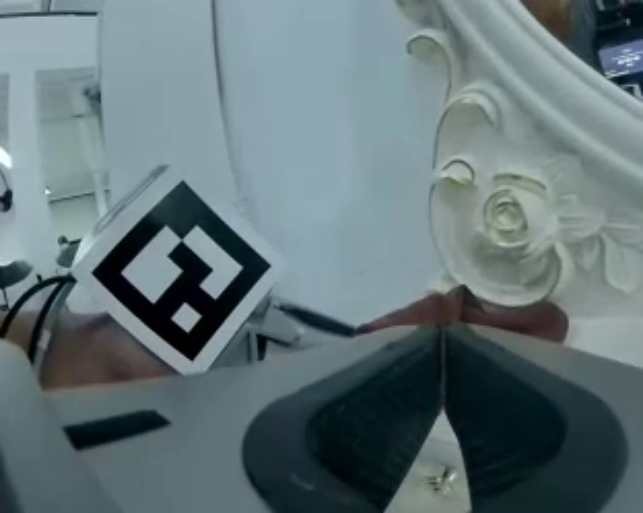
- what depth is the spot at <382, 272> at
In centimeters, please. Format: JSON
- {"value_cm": 41.8}
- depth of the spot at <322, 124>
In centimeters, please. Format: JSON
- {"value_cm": 41.9}
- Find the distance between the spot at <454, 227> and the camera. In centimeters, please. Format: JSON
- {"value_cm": 25.5}
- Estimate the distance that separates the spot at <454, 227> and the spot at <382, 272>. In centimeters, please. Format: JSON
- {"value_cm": 17.2}
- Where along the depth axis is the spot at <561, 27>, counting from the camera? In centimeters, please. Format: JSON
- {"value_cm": 13.4}
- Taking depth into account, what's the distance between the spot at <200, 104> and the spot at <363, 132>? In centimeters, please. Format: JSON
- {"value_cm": 45.1}
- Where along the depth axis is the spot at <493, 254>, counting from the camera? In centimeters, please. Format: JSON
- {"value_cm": 22.8}
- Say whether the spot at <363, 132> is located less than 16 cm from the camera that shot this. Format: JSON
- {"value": false}
